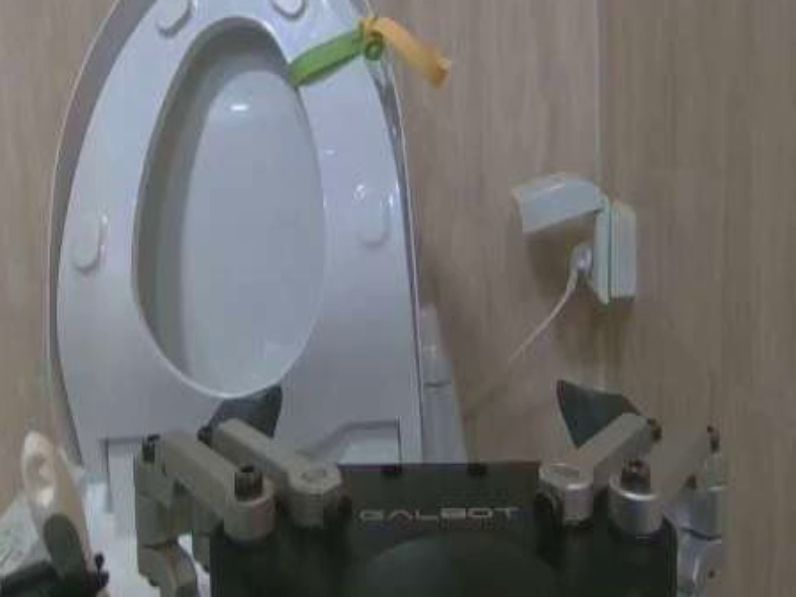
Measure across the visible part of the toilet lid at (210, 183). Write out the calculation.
Real size ≈ 37.0 cm
Edge pixels: (54, 190), (403, 175)
Size in pixels = √((403 - 54)² + (190 - 175)²) = 349 px
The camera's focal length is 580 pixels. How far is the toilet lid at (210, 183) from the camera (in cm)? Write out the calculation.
Depth = focal length · real size / size in pixels = 580 · 37.0 / 349 = 61.5 cm
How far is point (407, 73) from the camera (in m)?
0.91
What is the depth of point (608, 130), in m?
0.86
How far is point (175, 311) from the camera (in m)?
0.63
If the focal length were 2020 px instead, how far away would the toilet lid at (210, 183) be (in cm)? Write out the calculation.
Depth = focal length · real size / size in pixels = 2020 · 37.0 / 349 = 214.2 cm
